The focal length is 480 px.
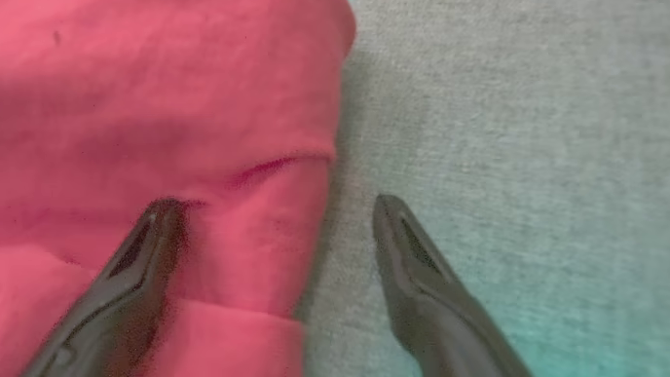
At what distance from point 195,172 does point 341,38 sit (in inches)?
1.74

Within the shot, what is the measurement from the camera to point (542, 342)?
0.094 metres

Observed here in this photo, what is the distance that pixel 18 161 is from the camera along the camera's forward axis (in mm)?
87

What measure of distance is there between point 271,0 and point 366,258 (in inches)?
2.26

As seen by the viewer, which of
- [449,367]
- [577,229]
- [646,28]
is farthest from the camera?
[646,28]

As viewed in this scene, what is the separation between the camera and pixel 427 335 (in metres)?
0.080

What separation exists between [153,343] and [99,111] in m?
0.044

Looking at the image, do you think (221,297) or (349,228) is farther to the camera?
(349,228)

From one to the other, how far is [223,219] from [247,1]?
0.142 ft

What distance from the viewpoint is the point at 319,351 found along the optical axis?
99mm

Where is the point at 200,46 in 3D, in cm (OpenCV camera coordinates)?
(-2.6, -2.7, 9.0)

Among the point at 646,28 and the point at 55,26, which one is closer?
the point at 55,26

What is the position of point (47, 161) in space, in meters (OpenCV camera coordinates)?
(-0.057, -0.005, 0.088)

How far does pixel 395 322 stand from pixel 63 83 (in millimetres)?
76

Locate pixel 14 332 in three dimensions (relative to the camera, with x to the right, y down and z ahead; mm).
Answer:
(-53, 24, 74)

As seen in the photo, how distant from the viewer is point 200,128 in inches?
3.51

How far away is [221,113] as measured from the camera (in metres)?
0.090

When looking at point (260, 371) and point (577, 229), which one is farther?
point (577, 229)

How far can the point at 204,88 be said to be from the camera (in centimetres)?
8.9

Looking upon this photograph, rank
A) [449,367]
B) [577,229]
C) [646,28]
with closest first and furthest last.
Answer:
[449,367] < [577,229] < [646,28]

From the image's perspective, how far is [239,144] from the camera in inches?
3.58

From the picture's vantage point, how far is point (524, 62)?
0.421 ft

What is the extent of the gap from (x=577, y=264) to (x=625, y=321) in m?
0.012
